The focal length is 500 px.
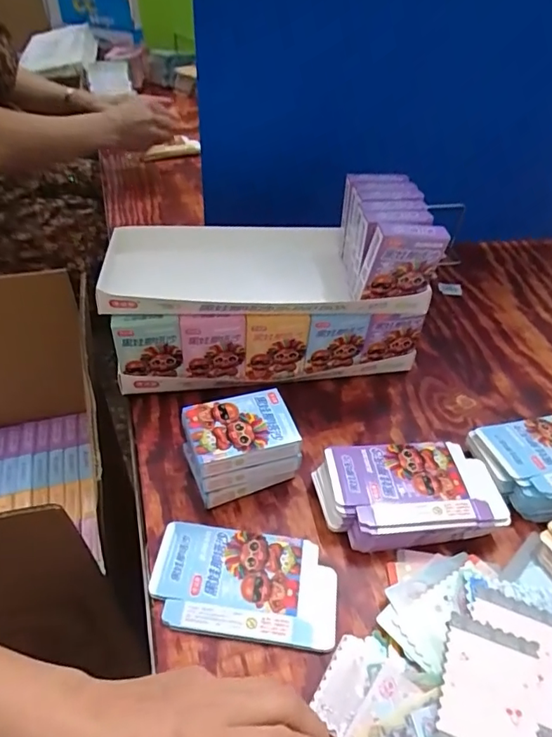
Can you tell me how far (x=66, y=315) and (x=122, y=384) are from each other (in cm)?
21.9

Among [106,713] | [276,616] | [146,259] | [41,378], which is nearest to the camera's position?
[106,713]

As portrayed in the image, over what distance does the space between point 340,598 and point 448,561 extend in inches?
3.95

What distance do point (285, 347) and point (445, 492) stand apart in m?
0.213

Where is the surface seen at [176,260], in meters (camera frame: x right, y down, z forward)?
(-0.118, -0.129, 0.594)

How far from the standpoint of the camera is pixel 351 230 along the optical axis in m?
0.541

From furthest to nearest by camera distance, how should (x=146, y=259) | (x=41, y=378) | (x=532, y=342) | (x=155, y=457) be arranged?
1. (x=41, y=378)
2. (x=532, y=342)
3. (x=146, y=259)
4. (x=155, y=457)

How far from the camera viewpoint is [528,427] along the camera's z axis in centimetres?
50.4

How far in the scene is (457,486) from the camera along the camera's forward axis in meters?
0.444

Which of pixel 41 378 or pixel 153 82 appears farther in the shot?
pixel 153 82

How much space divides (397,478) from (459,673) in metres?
0.154

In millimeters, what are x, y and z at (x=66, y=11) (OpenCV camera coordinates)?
(-610, -1039, 1457)

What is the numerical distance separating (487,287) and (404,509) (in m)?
0.441

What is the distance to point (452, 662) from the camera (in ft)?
1.160

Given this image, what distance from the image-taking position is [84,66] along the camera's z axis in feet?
4.025

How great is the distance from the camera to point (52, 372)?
2.465ft

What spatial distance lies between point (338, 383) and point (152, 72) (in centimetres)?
107.6

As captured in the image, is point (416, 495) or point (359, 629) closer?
point (359, 629)

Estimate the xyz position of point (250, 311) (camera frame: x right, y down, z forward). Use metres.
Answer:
(-0.025, -0.057, 0.495)

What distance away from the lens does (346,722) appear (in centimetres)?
33.8

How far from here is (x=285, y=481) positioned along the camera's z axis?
1.587 ft

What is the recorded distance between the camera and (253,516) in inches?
17.90
